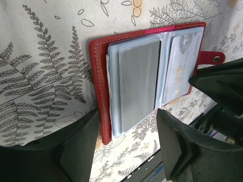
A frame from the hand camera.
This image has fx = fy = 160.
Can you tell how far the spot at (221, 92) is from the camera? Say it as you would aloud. Twenty-one centimetres.
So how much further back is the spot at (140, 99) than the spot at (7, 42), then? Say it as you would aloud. Eight centimetres.
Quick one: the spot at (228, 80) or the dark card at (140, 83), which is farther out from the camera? The spot at (228, 80).
